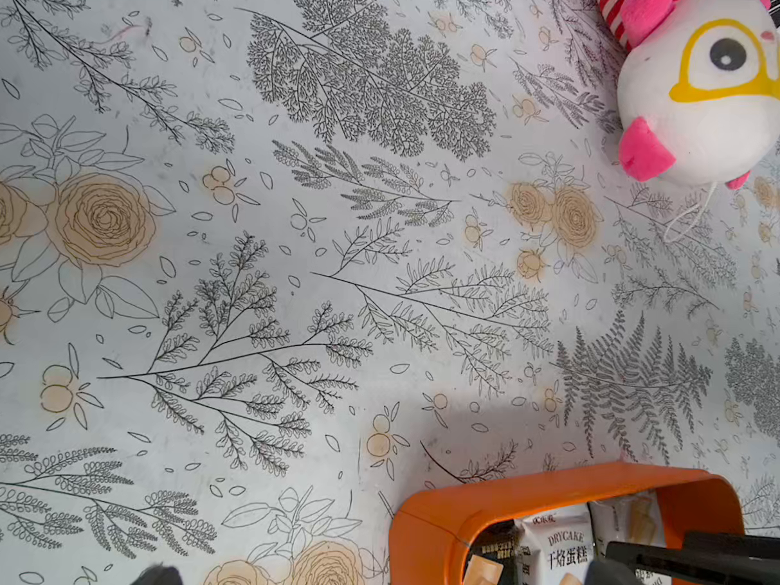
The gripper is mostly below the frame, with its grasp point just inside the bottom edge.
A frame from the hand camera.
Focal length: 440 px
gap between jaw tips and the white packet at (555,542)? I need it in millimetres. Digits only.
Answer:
152
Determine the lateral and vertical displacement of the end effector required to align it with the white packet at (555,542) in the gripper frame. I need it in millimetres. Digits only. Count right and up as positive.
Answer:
87, -92
